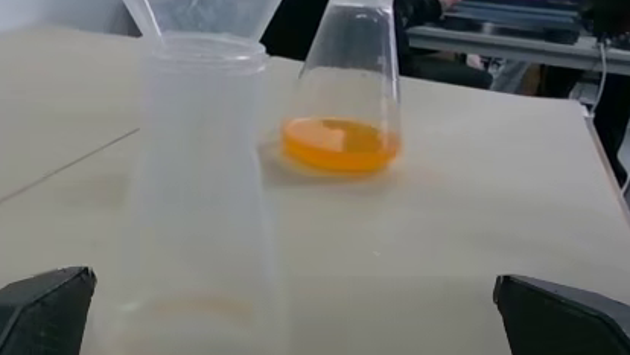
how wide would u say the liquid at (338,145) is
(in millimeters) around 36 millimeters
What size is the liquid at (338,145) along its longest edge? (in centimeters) around 8.8 centimeters
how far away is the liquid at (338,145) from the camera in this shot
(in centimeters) around 43.2 centimeters
